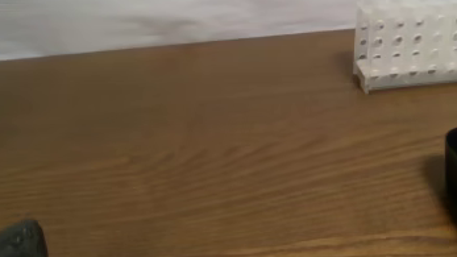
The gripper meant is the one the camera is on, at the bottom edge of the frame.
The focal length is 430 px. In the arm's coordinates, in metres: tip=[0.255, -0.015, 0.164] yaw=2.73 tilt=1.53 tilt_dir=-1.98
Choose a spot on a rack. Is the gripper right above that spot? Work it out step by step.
Rack: at (443, 40)
Where the gripper would land: below the picture
Offset right in the picture ≈ 0.178 m
Offset up in the picture ≈ 0.374 m
Picture right, in the arm's axes = (cos(yaw), sin(yaw)) = (cos(2.73), sin(2.73)) = (-0.916, 0.400)
Picture up, in the arm's axes = (-sin(yaw), cos(yaw)) = (-0.400, -0.916)
Move = offset right × picture right + offset up × picture up = 0.178 × (-0.916, 0.400) + 0.374 × (-0.400, -0.916) = (-0.313, -0.271) m
New position = tip + move = (0.255, -0.015) + (-0.313, -0.271) = (-0.058, -0.286) m
Length of the move = √((-0.313)² + (-0.271)²) = 0.414 m
Lined up (within 0.02 m)? 0.414 ≥ 0.02, so no
